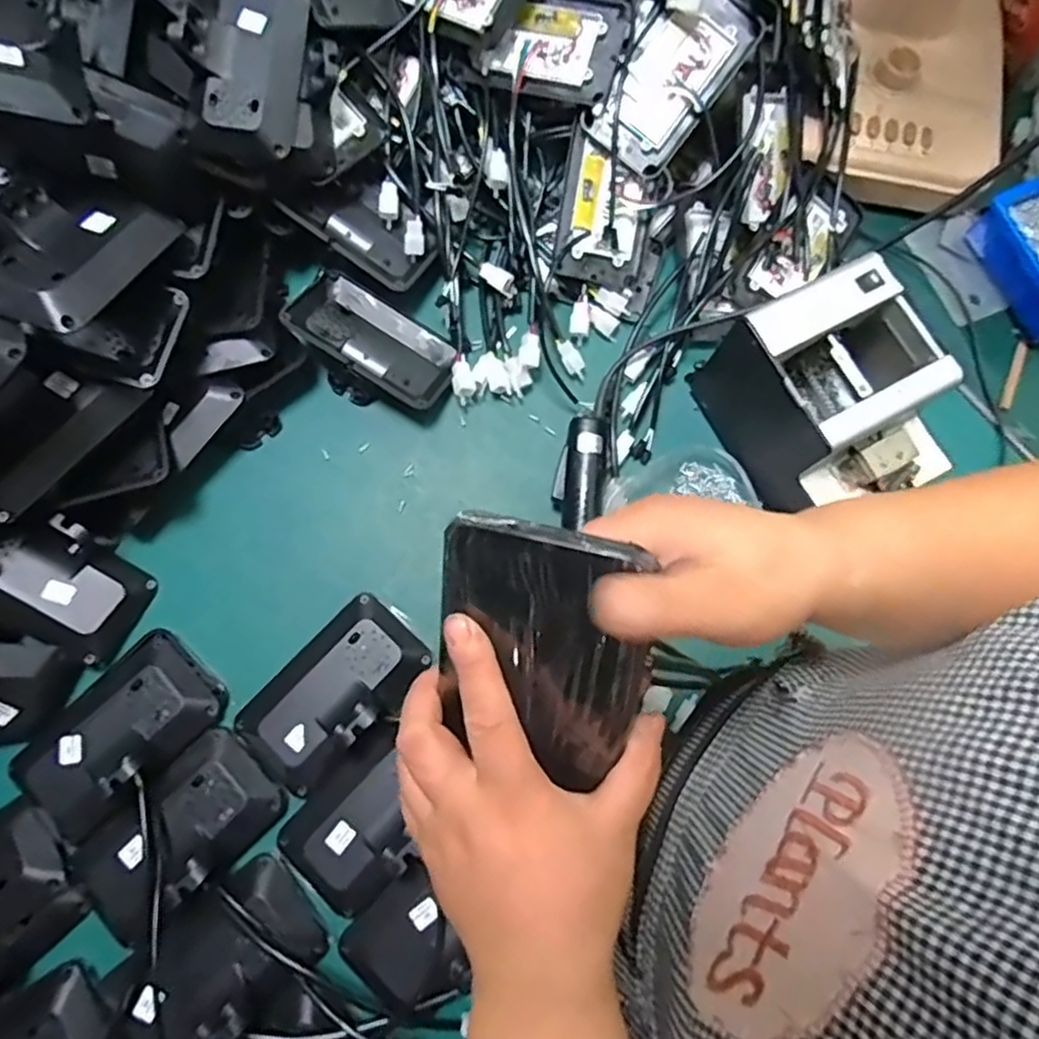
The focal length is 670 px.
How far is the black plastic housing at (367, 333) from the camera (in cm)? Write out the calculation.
Opposite edges: (300, 295), (448, 387)
True size ≈ 16.2 cm
Size in pixels = √((448 - 300)² + (387 - 295)²) = 174 px
Depth = focal length · true size / size in pixels = 670 · 16.2 / 174 = 62.4 cm
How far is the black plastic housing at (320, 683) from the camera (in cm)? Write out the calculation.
Opposite edges: (262, 767), (406, 625)
True size ≈ 16.9 cm
Size in pixels = √((406 - 262)² + (767 - 625)²) = 202 px
Depth = focal length · true size / size in pixels = 670 · 16.9 / 202 = 56.1 cm
